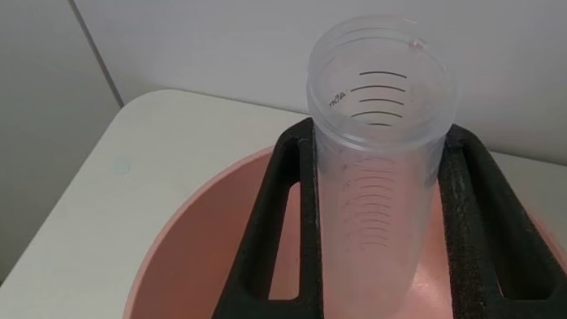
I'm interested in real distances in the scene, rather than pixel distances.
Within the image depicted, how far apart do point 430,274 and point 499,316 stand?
16.2 cm

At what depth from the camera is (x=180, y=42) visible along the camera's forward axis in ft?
0.973

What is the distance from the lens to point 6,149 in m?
0.473

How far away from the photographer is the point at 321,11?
0.819 feet

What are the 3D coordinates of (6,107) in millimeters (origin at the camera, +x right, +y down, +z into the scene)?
(-205, -39, 410)

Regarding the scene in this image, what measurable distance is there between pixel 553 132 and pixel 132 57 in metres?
0.243

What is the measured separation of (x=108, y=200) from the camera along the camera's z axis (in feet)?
0.975

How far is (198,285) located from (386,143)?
122 millimetres

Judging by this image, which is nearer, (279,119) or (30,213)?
(279,119)

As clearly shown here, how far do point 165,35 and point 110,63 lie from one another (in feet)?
0.177

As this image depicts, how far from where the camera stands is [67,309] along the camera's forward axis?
263 millimetres

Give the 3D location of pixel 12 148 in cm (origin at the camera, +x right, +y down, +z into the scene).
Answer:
(-22.8, -0.9, 46.6)

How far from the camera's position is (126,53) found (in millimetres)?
317

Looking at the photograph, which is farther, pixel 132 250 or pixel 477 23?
pixel 132 250

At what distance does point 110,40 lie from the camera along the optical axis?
311 millimetres

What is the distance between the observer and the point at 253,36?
10.89 inches

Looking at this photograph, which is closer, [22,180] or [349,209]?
[349,209]
